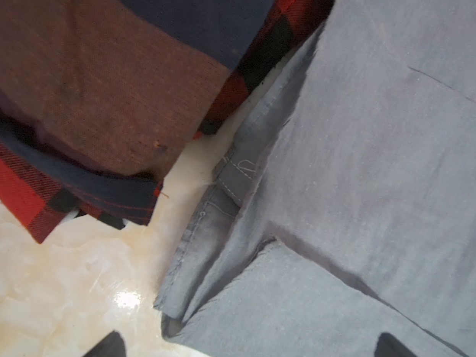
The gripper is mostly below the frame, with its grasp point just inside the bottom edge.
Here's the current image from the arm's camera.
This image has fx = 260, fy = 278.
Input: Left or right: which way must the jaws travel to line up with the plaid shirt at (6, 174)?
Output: left
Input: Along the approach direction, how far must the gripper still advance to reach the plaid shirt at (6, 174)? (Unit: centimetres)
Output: 5.9
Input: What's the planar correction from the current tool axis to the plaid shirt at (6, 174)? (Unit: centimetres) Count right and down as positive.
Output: -11.8, -4.2
